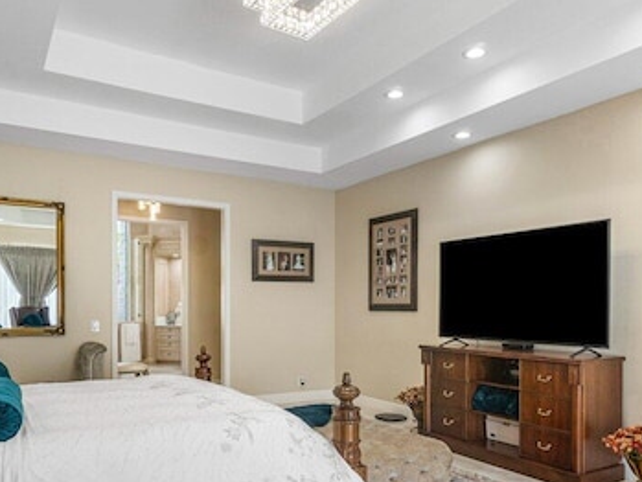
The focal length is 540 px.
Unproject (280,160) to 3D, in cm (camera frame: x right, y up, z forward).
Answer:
(-42, 81, 563)

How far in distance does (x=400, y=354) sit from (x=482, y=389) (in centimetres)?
151

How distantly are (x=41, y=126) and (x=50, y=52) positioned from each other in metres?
0.73

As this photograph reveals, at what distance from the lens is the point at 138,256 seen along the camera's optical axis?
10.0 metres

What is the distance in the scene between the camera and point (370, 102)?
4483 millimetres

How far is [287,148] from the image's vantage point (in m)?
5.70

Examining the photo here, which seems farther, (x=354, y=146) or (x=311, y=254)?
(x=311, y=254)

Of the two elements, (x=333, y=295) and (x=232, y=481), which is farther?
(x=333, y=295)

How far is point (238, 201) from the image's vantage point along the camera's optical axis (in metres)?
6.01

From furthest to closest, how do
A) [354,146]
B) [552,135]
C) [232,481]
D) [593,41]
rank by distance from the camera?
[354,146] → [552,135] → [593,41] → [232,481]

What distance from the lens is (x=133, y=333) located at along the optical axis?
323 inches

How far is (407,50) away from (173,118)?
7.36ft

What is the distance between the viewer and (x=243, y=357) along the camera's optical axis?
5.88 meters

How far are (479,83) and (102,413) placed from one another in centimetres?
339

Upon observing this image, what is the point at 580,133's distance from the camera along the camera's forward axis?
4.12 metres

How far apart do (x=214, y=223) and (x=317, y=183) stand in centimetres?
191

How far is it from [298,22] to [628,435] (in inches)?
125

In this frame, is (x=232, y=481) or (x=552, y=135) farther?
(x=552, y=135)

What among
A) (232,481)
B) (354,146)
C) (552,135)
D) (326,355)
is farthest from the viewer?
(326,355)

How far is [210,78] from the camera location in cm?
456

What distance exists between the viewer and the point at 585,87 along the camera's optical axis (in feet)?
12.1

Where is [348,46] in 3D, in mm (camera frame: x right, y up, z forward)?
(203, 1438, 4129)

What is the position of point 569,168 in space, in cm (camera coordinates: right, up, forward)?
(189, 54, 417)
